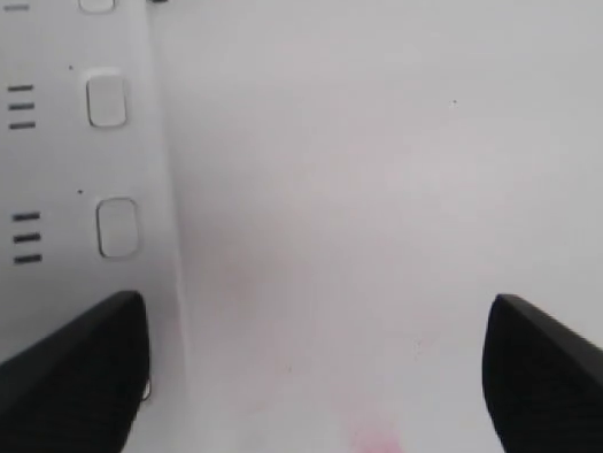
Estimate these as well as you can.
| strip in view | yes |
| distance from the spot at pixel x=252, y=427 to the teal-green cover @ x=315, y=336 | teal-green cover not visible |
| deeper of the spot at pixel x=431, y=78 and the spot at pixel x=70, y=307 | the spot at pixel x=431, y=78 |
